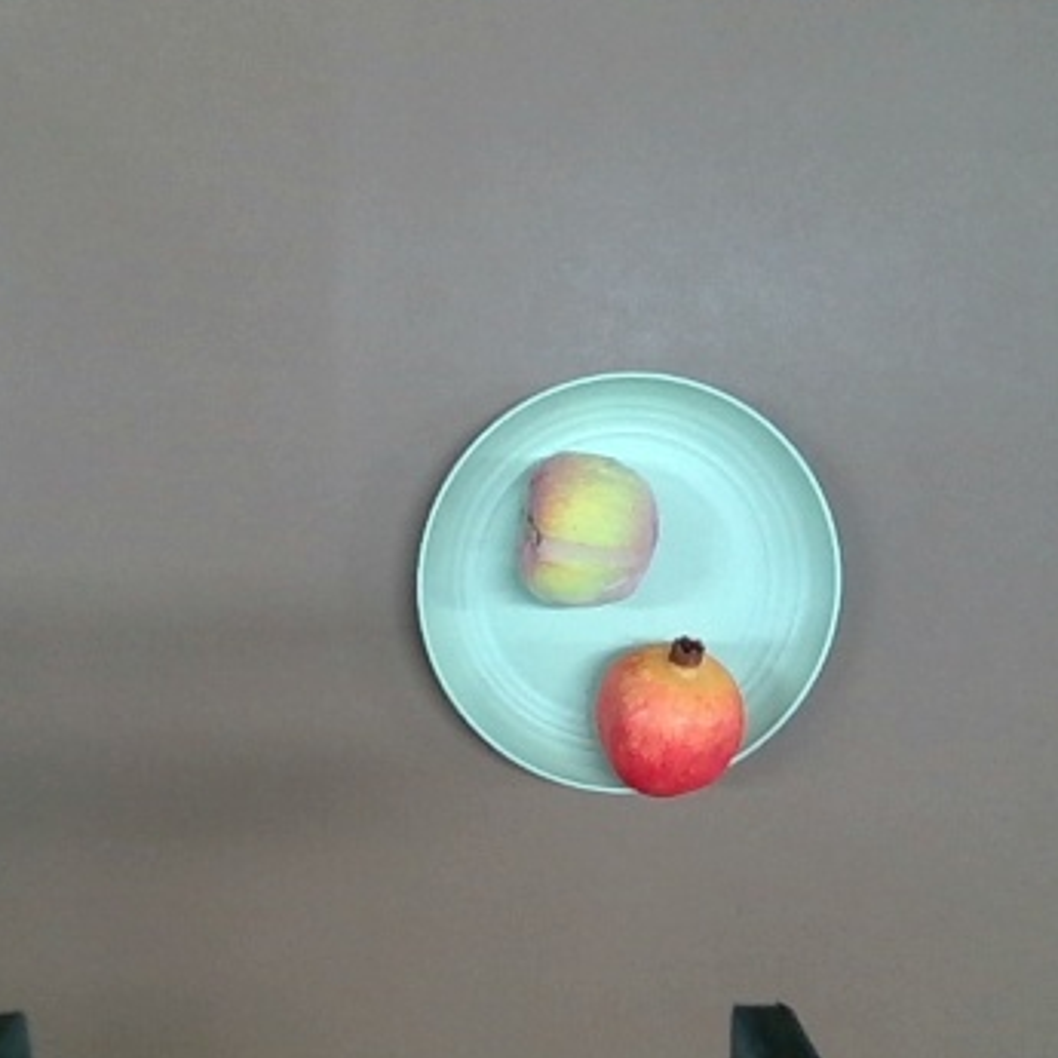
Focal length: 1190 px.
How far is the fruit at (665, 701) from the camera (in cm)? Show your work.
Real span ~ 7.9 cm
Edge pixels: (646, 645), (695, 790)
Apparent span = sqrt((695 - 646)**2 + (790 - 645)**2) = 153 px
Distance from the camera = focal length * real span / apparent span = 1190 * 7.9 / 153 = 61.4 cm
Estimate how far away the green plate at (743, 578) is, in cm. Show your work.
Real span ~ 22.7 cm
Edge pixels: (425, 633), (833, 523)
Apparent span = sqrt((833 - 425)**2 + (633 - 523)**2) = 423 px
Distance from the camera = focal length * real span / apparent span = 1190 * 22.7 / 423 = 63.9 cm
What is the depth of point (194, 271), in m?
0.633
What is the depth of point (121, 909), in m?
0.683
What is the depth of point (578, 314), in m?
0.634
